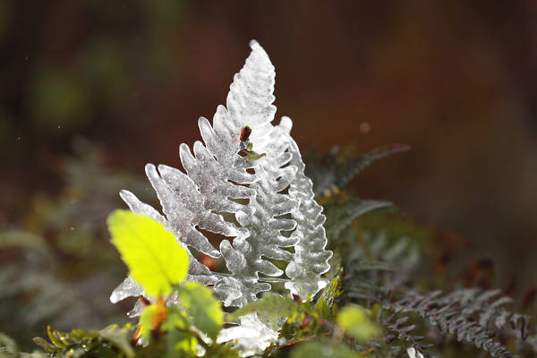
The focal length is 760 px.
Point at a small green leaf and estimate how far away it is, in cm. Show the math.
Position in the image: (149, 251)
Opposite edges: (115, 211), (175, 283)
Apparent size = sqrt((175 - 115)^2 + (283 - 211)^2) = 94 px
Actual size: about 2.4 cm
Depth = focal length * actual size / apparent size = 760 * 2.4 / 94 = 19.4 cm
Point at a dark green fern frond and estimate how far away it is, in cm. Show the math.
Position in the image: (344, 167)
Opposite edges: (311, 178), (406, 145)
Apparent size = sqrt((406 - 311)^2 + (178 - 145)^2) = 101 px
Actual size: about 3.8 cm
Depth = focal length * actual size / apparent size = 760 * 3.8 / 101 = 28.6 cm
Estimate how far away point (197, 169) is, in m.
0.23
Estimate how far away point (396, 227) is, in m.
0.38
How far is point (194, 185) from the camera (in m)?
0.23
